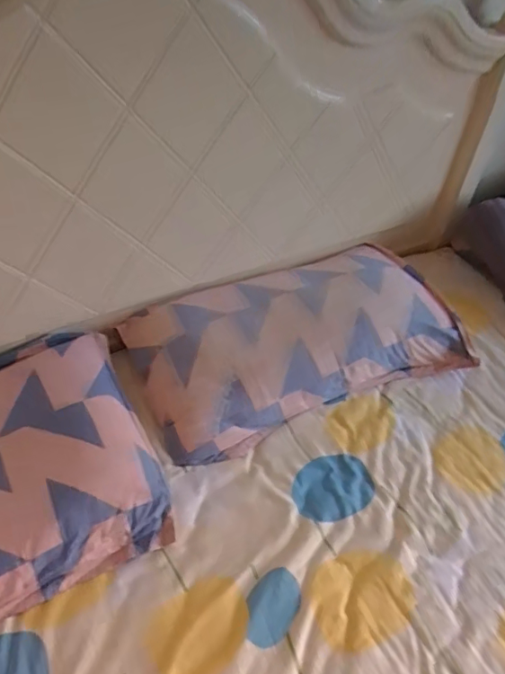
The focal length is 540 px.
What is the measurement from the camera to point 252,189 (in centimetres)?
105.1

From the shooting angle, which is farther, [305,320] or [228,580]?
[305,320]

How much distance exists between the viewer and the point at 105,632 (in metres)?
0.758

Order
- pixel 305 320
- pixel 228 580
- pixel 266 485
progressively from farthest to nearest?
pixel 305 320 → pixel 266 485 → pixel 228 580

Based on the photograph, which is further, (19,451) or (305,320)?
(305,320)

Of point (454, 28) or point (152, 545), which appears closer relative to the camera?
point (152, 545)

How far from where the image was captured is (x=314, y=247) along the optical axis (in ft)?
4.011

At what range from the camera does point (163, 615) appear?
2.550ft

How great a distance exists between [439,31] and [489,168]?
1.457ft

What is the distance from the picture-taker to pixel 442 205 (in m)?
1.352

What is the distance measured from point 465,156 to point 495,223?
0.562 feet

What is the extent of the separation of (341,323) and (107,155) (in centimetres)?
51.6

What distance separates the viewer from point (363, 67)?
0.970 metres

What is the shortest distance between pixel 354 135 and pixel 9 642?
3.408 feet

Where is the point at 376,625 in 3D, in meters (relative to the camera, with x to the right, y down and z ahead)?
(0.182, 0.422, 0.785)

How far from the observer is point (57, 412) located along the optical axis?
2.969ft

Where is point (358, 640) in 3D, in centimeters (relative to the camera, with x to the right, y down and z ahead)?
(15.3, 43.5, 76.8)

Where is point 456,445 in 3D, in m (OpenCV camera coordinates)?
(0.389, 0.206, 1.019)

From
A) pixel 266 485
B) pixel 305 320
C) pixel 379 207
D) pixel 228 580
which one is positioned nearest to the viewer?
pixel 228 580

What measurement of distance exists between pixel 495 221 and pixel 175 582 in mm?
1045

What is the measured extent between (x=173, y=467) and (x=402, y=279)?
645mm

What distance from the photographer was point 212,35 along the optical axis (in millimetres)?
774

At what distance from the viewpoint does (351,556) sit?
0.861m
